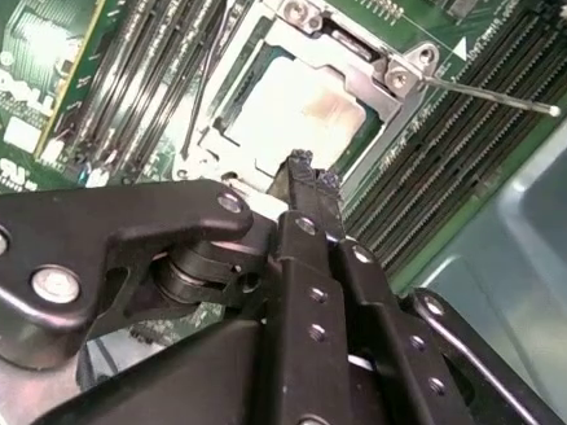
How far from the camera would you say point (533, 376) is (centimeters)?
Point (533, 376) sits about 16.4 cm away.
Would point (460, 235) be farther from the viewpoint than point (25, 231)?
Yep
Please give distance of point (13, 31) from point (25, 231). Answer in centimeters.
My estimate is 15.5 cm.
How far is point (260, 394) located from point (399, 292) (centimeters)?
About 18.8 cm, straight-line.
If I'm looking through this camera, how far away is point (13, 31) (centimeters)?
Depth: 19.3 cm.
